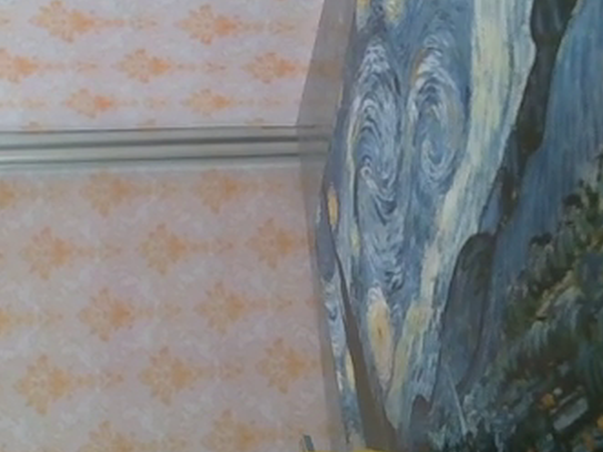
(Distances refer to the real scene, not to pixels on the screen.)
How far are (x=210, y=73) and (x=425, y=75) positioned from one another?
631 millimetres

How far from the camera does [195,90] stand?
759mm

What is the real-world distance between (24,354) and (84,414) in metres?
0.09

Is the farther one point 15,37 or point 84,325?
point 84,325

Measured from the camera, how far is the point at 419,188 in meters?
0.13

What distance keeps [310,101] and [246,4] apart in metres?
0.13

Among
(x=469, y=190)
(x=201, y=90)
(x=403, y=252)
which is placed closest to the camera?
(x=469, y=190)

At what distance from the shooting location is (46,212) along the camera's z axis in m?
0.82

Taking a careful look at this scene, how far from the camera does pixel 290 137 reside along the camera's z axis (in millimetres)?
851

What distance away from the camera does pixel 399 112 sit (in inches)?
5.50

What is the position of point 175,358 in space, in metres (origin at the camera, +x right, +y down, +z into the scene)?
(-0.134, 0.142, 0.779)

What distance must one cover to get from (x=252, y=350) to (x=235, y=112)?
0.27 m

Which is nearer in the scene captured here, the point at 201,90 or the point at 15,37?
the point at 15,37

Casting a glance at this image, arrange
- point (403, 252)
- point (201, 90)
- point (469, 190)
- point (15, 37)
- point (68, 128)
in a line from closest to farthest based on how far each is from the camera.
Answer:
point (469, 190) → point (403, 252) → point (15, 37) → point (201, 90) → point (68, 128)

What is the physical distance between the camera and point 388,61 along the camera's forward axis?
0.14 metres

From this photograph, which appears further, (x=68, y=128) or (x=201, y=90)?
(x=68, y=128)

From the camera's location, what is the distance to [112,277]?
801 mm

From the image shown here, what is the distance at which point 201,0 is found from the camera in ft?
2.03

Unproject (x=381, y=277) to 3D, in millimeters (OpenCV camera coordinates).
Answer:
(18, 11, 157)

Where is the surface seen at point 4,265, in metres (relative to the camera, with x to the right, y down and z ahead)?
(-0.320, 0.042, 0.792)

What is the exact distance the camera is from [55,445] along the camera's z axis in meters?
0.74

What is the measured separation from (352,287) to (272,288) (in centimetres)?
64.0

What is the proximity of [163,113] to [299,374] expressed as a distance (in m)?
0.33
